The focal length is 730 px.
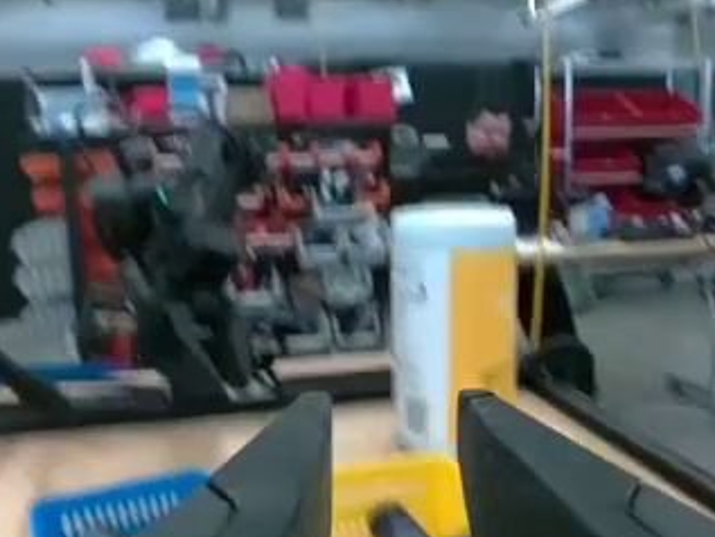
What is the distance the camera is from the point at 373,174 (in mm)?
2379

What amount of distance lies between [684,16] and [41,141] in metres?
4.216

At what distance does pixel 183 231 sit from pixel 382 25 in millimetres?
4555

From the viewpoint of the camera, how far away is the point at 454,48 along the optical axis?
4.948m

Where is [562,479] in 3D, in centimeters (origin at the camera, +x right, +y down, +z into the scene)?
(2.1, 2.2, 7.5)

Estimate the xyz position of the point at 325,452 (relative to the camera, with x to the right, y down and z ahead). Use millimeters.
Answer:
(-4, 21, 84)

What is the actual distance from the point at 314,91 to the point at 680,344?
2.619m

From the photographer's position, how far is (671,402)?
308.3 cm

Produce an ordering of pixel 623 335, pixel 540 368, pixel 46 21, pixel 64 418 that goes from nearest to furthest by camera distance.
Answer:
pixel 64 418
pixel 540 368
pixel 623 335
pixel 46 21

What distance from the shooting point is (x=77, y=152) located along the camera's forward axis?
8.475ft

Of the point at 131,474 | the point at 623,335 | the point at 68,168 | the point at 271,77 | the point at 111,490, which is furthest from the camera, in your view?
the point at 623,335

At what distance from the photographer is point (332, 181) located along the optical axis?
91.82 inches

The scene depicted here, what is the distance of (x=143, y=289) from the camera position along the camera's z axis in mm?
559

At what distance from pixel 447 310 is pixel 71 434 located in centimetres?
39.4

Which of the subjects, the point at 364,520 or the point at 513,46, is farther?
the point at 513,46

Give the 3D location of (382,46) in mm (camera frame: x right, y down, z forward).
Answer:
(155, -1457, 4877)

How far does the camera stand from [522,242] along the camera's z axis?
240.4 cm

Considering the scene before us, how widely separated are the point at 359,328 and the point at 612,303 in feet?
9.771

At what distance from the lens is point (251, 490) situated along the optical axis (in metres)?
0.071

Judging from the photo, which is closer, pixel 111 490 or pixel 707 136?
pixel 111 490

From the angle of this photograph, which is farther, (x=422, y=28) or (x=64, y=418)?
(x=422, y=28)

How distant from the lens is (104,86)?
2962 millimetres

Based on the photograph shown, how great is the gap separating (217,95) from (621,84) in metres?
3.328
